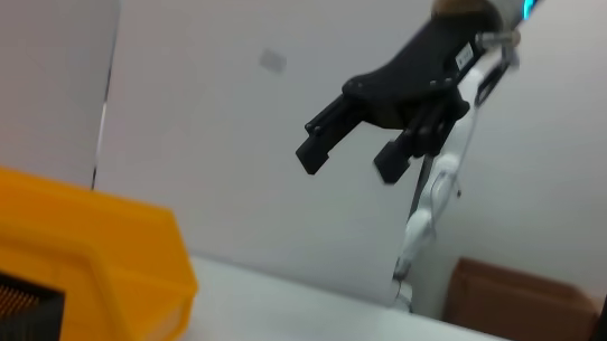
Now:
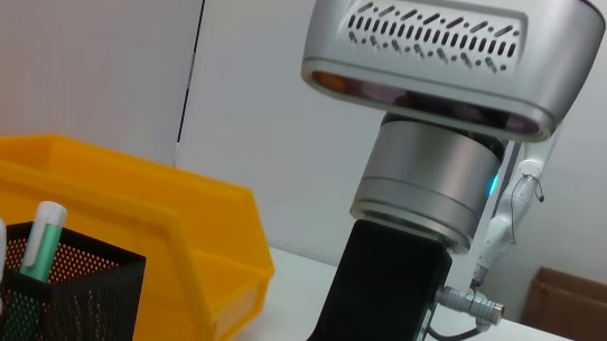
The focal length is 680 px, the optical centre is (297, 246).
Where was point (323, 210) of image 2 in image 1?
[246, 220]
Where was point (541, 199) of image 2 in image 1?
[458, 194]
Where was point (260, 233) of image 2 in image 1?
[182, 252]
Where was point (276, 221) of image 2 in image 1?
[200, 232]
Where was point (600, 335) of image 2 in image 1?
[519, 321]
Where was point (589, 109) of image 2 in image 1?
[501, 105]
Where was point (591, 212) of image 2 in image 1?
[506, 204]
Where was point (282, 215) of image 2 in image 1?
[206, 226]
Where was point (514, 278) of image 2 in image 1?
[438, 270]
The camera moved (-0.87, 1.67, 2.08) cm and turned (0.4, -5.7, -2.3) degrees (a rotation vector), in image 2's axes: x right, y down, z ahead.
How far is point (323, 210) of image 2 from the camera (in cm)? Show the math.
Match in image 1: (246, 220)
Lens distortion: small
Without the rotation = (246, 220) rotated by (-0.4, 5.7, 2.3) degrees = (315, 224)
Shift in y = 224 - 210 = 14 px
Pixels from centre = 224 - 246 = -22 px
Depth = (focal length · move down - pixels from centre · move ahead) / shift = (680 · 1.67 - (-22) · 2.08) / 14 = (1135.6 - (-45.76)) / 14 = 1181.36 / 14 = 84.4 cm
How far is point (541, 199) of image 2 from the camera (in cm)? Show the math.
Match in image 1: (458, 194)
Lens distortion: small
Without the rotation = (458, 194) rotated by (-0.4, 5.7, 2.3) degrees = (533, 205)
Shift in x = 533 - 541 = -8 px, too small to triangulate
Estimated depth ≈ 224.9 cm
